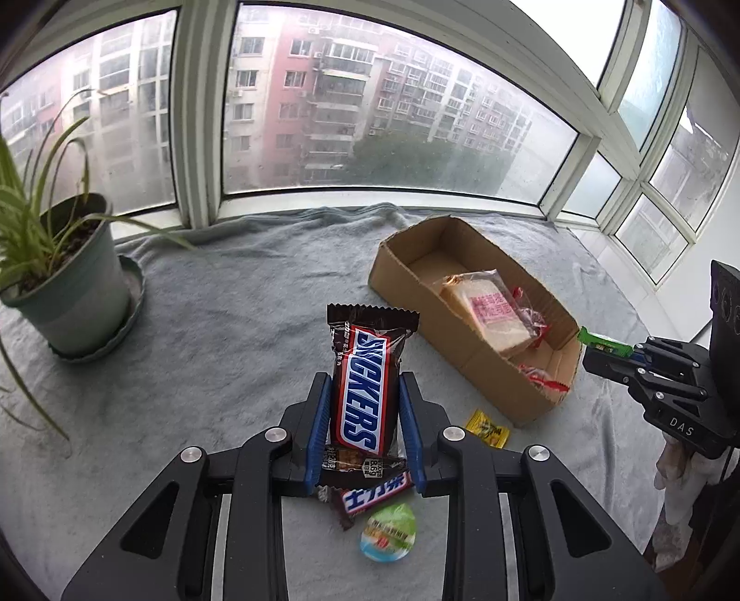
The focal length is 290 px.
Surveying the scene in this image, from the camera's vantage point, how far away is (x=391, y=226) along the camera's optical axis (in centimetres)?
44.1

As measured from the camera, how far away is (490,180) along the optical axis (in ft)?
1.862

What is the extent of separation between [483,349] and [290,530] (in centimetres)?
22.9

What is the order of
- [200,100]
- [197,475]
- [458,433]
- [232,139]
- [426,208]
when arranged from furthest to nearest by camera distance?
[426,208]
[232,139]
[200,100]
[458,433]
[197,475]

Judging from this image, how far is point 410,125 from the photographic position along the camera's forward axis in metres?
0.394

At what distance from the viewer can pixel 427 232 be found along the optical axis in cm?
37.4

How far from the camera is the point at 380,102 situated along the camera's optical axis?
344 mm

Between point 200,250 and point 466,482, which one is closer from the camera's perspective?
point 466,482

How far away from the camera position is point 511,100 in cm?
39.6

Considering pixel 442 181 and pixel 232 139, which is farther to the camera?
pixel 442 181

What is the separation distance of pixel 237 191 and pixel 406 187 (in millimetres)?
302

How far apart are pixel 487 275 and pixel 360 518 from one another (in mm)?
305

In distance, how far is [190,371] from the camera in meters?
0.219

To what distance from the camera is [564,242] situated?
0.667 m

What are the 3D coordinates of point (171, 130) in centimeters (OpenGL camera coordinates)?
(-22.7, 20.8, -22.9)

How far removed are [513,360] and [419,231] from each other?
20.3 cm

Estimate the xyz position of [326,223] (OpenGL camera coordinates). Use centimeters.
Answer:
(-5.6, 12.4, -40.3)

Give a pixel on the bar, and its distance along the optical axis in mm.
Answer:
(366, 393), 102 mm
